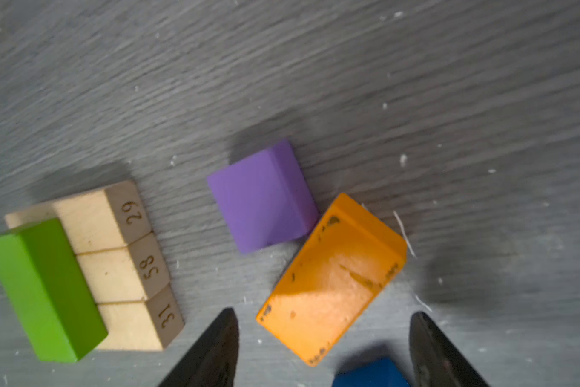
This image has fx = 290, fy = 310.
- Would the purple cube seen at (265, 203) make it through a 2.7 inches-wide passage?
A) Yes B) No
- A) Yes
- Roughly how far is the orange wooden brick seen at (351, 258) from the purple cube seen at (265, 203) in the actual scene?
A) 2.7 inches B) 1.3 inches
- B) 1.3 inches
